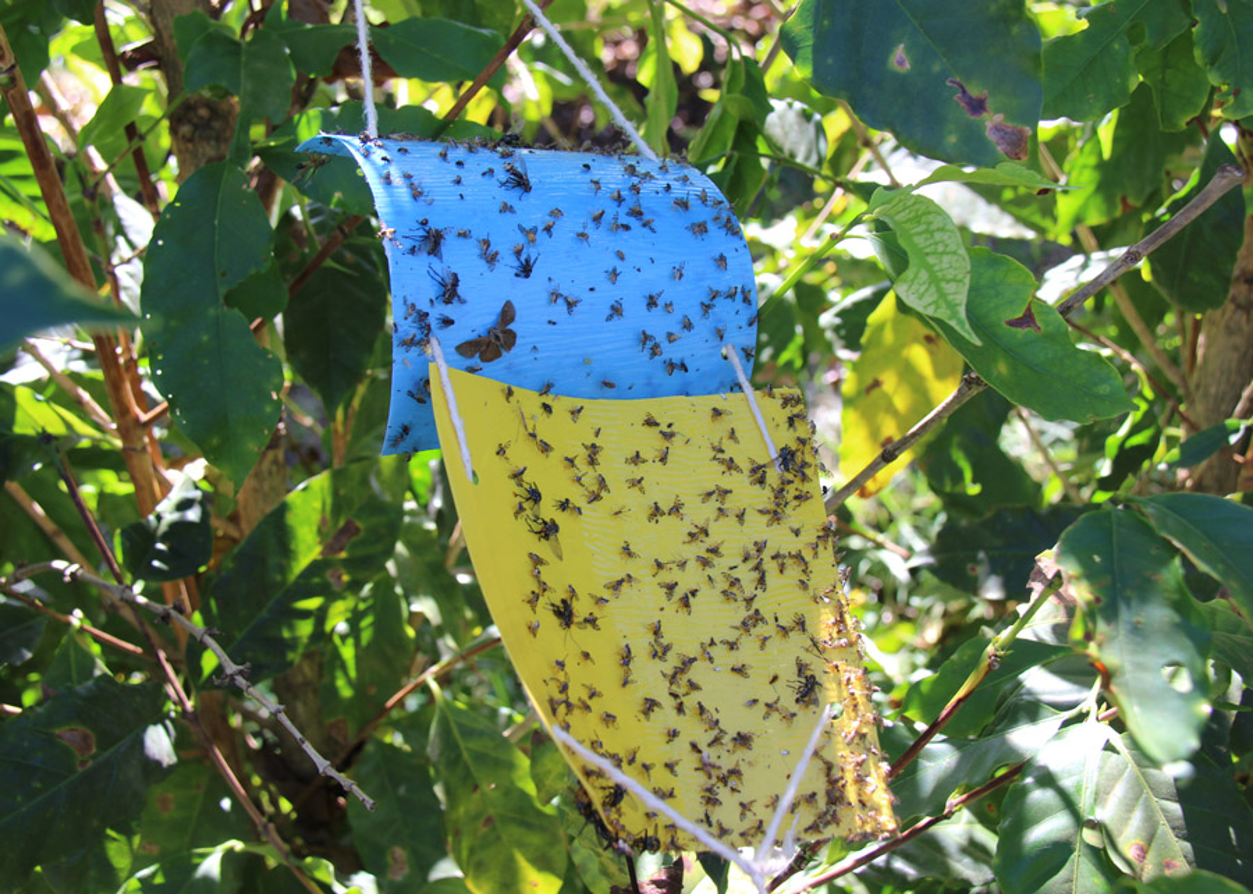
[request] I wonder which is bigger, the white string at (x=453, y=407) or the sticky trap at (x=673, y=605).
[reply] The sticky trap
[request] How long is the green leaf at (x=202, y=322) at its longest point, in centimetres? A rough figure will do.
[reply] 14 cm
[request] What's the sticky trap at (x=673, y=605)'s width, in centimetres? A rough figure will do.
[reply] 13 cm
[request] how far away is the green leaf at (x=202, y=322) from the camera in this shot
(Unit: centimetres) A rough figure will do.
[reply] 62 cm
